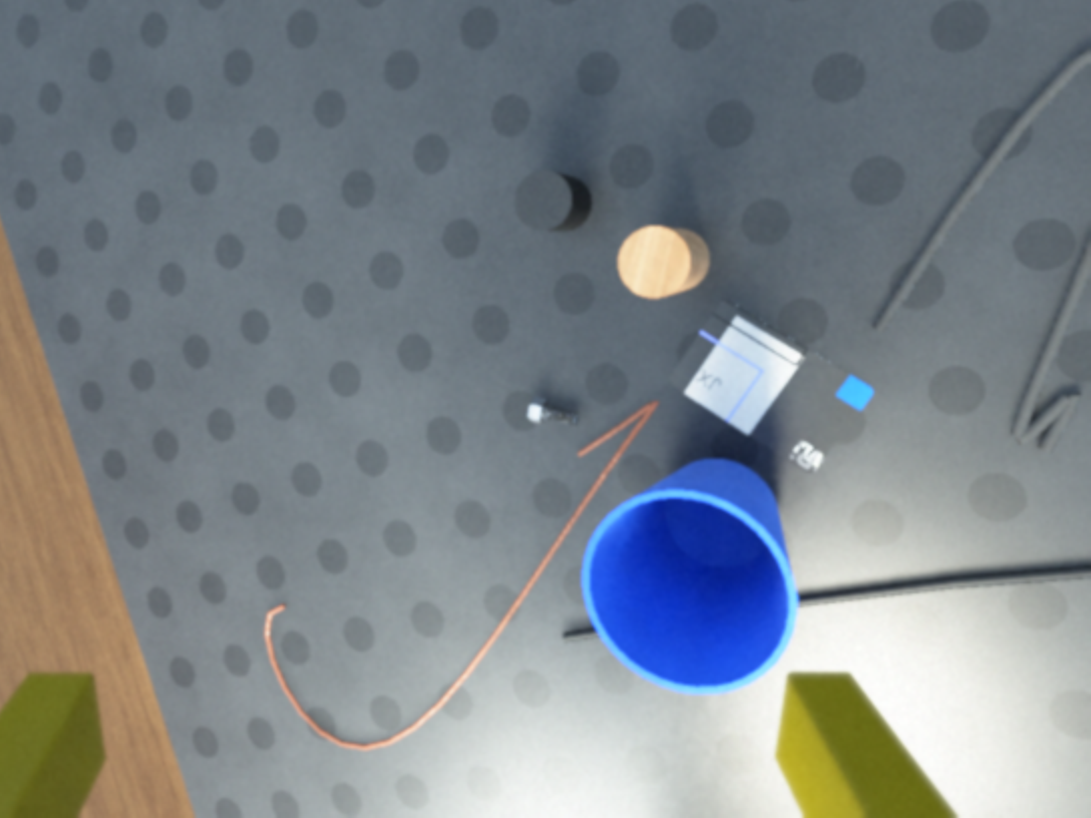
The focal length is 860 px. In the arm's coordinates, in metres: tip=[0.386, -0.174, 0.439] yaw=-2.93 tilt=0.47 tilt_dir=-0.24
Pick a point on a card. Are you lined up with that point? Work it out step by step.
Card: pixel (771, 385)
Spot straight below the gripper: (753, 342)
Gap right in the image: about 0.009 m
Gap up in the image: about -0.022 m
Image right, in the arm's axes = (cos(yaw), sin(yaw)) = (cos(-2.93), sin(-2.93)) = (-0.978, -0.210)
Image up, in the arm's axes = (-sin(yaw), cos(yaw)) = (0.210, -0.978)
Move = gap right * image right + gap up * image up = 0.009 * (-0.978, -0.210) + (-0.022) * (0.210, -0.978) = (-0.013, 0.020) m
Goal = tip + move = (0.386, -0.174) + (-0.013, 0.020) = (0.373, -0.154) m
Distance to move = sqrt((-0.013)^2 + 0.020^2) = 0.024 m
Lined up (within 0.02 m)? 0.024 >= 0.02, so no
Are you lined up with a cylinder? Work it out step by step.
Cylinder: pixel (662, 261)
Spot straight below the gripper: (753, 342)
Gap right in the image: about -0.036 m
Gap up in the image: about 0.042 m
Image right, in the arm's axes = (cos(yaw), sin(yaw)) = (cos(-2.93), sin(-2.93)) = (-0.978, -0.210)
Image up, in the arm's axes = (-sin(yaw), cos(yaw)) = (0.210, -0.978)
Move = gap right * image right + gap up * image up = -0.036 * (-0.978, -0.210) + 0.042 * (0.210, -0.978) = (0.044, -0.034) m
Goal = tip + move = (0.386, -0.174) + (0.044, -0.034) = (0.430, -0.208) m
Distance to move = sqrt(0.044^2 + (-0.034)^2) = 0.056 m
Lined up (within 0.02 m)? 0.056 >= 0.02, so no
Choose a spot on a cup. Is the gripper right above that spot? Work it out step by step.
Cup: pixel (694, 580)
Spot straight below the gripper: (753, 342)
Gap right in the image: about -0.022 m
Gap up in the image: about -0.123 m
Image right, in the arm's axes = (cos(yaw), sin(yaw)) = (cos(-2.93), sin(-2.93)) = (-0.978, -0.210)
Image up, in the arm's axes = (-sin(yaw), cos(yaw)) = (0.210, -0.978)
Move = gap right * image right + gap up * image up = -0.022 * (-0.978, -0.210) + (-0.123) * (0.210, -0.978) = (-0.004, 0.125) m
Goal = tip + move = (0.386, -0.174) + (-0.004, 0.125) = (0.382, -0.049) m
Distance to move = sqrt((-0.004)^2 + 0.125^2) = 0.125 m
Lined up (within 0.02 m)? 0.125 >= 0.02, so no
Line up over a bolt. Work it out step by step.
Bolt: pixel (552, 414)
Spot straight below the gripper: (753, 342)
Gap right in the image: about -0.105 m
Gap up in the image: about -0.045 m
Image right, in the arm's axes = (cos(yaw), sin(yaw)) = (cos(-2.93), sin(-2.93)) = (-0.978, -0.210)
Image up, in the arm's axes = (-sin(yaw), cos(yaw)) = (0.210, -0.978)
Move = gap right * image right + gap up * image up = -0.105 * (-0.978, -0.210) + (-0.045) * (0.210, -0.978) = (0.093, 0.066) m
Goal = tip + move = (0.386, -0.174) + (0.093, 0.066) = (0.479, -0.108) m
Distance to move = sqrt(0.093^2 + 0.066^2) = 0.114 m
Lined up already (within 0.02 m)? 0.114 >= 0.02, so no
